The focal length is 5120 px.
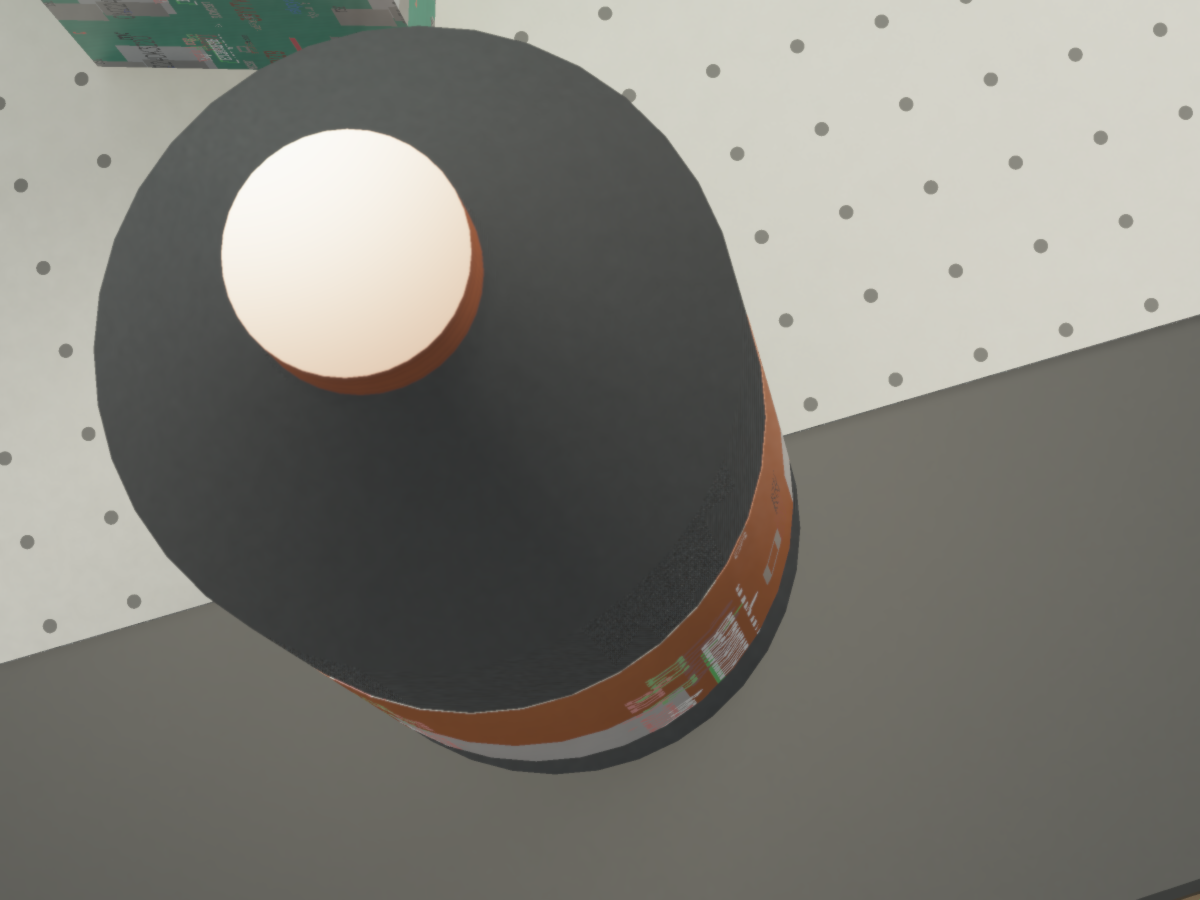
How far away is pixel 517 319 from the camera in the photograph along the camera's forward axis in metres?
0.640

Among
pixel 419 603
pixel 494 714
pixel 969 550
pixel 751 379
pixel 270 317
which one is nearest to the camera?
pixel 270 317

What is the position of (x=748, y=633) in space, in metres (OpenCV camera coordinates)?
(0.025, 0.031, 0.860)

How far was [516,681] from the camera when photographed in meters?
0.719

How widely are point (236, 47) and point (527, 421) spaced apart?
279 millimetres

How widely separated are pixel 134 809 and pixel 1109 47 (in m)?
0.223

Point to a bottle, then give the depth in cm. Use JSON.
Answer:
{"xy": [454, 396], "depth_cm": 63.8}

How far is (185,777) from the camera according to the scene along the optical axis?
0.921m

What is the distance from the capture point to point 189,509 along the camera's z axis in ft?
2.218

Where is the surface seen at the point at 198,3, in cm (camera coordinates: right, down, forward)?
(-6.9, -7.6, 87.6)

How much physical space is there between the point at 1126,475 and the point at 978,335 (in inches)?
1.44

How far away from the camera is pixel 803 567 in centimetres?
91.8

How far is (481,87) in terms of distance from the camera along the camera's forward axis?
26.49 inches

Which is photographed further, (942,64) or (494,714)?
(942,64)

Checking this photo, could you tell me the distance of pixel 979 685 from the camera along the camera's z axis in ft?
2.996

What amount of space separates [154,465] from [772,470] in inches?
5.68

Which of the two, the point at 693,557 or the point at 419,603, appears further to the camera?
the point at 693,557

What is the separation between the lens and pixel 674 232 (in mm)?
678
